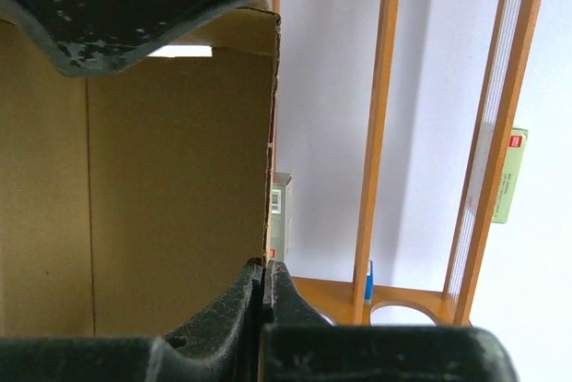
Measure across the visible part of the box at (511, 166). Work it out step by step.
Physical span ~ 11.1 cm
Endpoints: (499, 223), (520, 128)
Apparent span = sqrt((520 - 499)**2 + (223 - 128)**2) = 97 px
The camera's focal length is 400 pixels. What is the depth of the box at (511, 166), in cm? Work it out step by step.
Depth = focal length * physical span / apparent span = 400 * 11.1 / 97 = 45.8 cm
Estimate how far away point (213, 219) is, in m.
0.188
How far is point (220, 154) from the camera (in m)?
0.182
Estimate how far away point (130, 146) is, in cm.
18.6
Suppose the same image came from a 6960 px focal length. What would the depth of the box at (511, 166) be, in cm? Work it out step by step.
Depth = focal length * physical span / apparent span = 6960 * 11.1 / 97 = 796.5 cm
